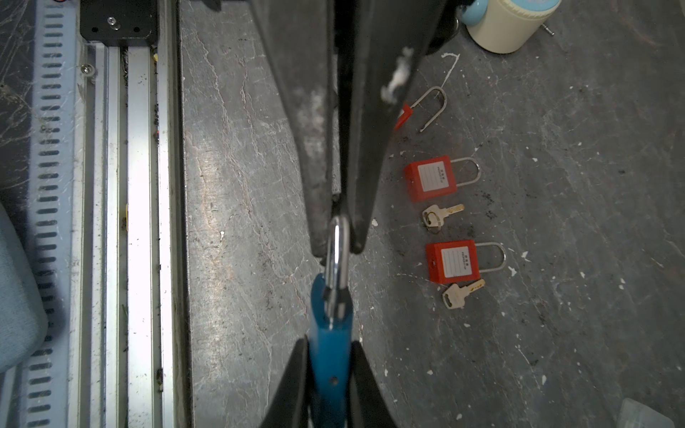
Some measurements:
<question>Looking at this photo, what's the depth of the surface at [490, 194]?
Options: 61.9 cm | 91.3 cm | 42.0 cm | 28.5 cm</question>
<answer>28.5 cm</answer>
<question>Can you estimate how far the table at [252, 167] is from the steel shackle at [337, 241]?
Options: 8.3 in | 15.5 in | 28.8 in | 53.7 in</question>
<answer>8.3 in</answer>
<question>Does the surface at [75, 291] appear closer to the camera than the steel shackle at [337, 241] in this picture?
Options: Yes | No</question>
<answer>No</answer>
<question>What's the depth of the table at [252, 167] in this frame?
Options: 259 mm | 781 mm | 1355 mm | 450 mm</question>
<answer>259 mm</answer>
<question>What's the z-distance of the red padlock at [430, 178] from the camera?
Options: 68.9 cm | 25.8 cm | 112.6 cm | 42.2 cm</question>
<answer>25.8 cm</answer>
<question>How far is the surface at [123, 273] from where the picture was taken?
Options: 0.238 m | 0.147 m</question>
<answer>0.238 m</answer>
